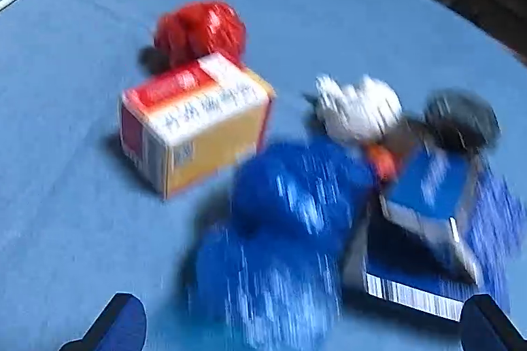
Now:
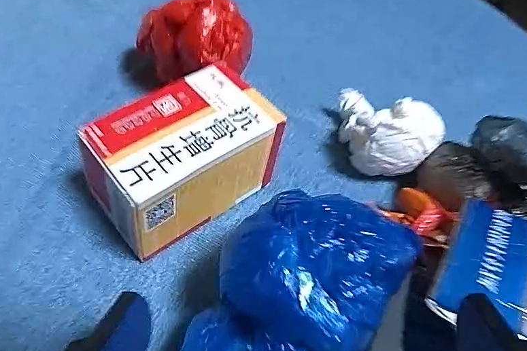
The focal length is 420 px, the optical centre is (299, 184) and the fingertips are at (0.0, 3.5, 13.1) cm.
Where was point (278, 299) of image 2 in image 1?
[274, 202]
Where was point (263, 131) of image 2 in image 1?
[258, 100]
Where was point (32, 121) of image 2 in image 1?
[64, 101]
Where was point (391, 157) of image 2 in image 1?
[358, 129]
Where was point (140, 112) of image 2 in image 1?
[166, 82]
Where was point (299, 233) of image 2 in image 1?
[287, 162]
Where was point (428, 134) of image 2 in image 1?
[386, 107]
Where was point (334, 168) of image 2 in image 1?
[314, 139]
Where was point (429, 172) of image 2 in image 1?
[388, 138]
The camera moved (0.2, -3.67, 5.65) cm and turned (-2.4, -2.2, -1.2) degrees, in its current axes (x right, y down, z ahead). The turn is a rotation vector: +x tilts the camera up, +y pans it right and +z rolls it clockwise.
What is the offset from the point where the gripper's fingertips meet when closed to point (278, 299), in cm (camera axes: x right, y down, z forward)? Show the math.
Match in image 1: (274, 202)
Lens distortion: small
Corrected for the turn = (274, 202) rotated by (2.4, 2.2, 1.2) degrees = (290, 184)
Disparity in y = 184 - 299 = -115 px
Pixels from centre = 184 - 184 = 0 px
Depth = (focal length × move down - pixels from centre × move ahead) / disparity = (420 × (-3.67) - 0 × 5.65) / (-115) = (-1541.4 - 0) / (-115) = -1541.4 / (-115) = 13.4 cm
Right of the camera = (x - centre x) × depth / focal length = (278 - 299) × 13.4 / 420 = -0.7 cm
Down from the camera = (y - centre y) × depth / focal length = (299 - 184) × 13.4 / 420 = 3.7 cm
From the fingertips = (right, down, depth) - fingertips = (-0.7, 3.7, 13.4) - (0.0, 3.5, 13.1) = (-0.7, 0.2, 0.3) cm
Between the fingers? yes
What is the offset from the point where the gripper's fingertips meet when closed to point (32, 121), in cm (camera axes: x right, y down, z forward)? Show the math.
Match in image 1: (64, 101)
Lens distortion: too large to triangulate
Depth by eye ≈ 20.0 cm
Right of the camera ≈ -15.1 cm
Down from the camera ≈ -3.6 cm
From the fingertips = (right, down, depth) - fingertips = (-15.1, -3.6, 20.0) - (0.0, 3.5, 13.1) = (-15.1, -7.1, 6.9) cm
Between the fingers? no
